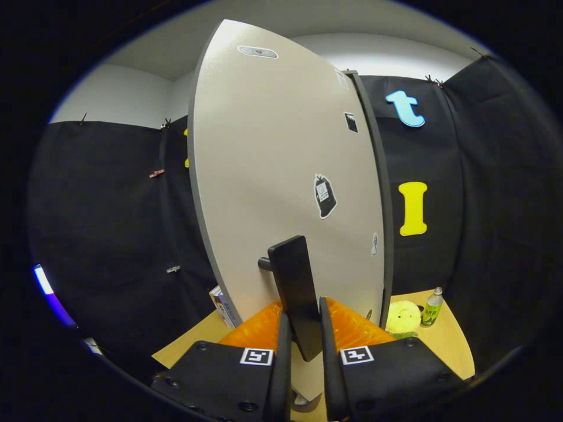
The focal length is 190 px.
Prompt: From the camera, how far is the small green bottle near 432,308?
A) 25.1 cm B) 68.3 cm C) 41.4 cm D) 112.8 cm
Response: C) 41.4 cm

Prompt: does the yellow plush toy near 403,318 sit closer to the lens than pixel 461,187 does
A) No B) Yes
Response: B) Yes

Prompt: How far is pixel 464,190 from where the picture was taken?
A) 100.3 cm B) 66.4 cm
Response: B) 66.4 cm

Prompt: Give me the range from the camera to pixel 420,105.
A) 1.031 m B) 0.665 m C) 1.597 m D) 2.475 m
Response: B) 0.665 m

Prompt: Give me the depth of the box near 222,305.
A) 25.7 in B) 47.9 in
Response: A) 25.7 in

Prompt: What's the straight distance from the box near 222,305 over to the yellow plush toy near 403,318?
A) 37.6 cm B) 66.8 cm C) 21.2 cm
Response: B) 66.8 cm

